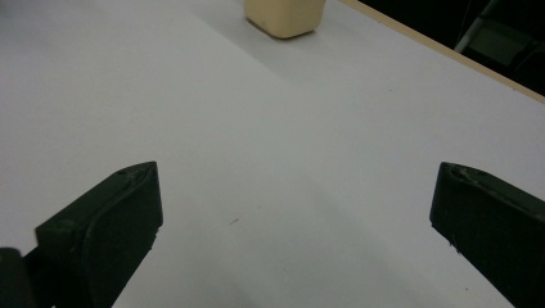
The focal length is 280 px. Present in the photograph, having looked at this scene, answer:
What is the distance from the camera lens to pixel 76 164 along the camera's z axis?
0.186 m

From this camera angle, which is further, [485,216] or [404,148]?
[404,148]

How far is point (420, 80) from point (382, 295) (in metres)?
0.263

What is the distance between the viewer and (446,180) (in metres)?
0.083

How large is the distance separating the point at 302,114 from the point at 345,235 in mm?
116

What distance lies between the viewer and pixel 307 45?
1.113ft

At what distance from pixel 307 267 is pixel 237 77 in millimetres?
189

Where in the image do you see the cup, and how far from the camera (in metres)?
(284, 16), 0.309 metres

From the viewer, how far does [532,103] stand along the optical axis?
0.335 meters

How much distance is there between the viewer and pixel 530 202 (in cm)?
6.6

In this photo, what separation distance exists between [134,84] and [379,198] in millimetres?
227

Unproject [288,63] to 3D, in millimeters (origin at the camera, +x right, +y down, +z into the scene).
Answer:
(18, -99, 307)

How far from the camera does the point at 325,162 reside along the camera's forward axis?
22.1 cm

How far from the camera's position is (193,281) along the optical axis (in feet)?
0.496

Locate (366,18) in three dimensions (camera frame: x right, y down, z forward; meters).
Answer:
(0.146, -0.208, 0.427)

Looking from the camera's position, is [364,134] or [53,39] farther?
[53,39]

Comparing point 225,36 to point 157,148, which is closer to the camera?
point 157,148

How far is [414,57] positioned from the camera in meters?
0.365
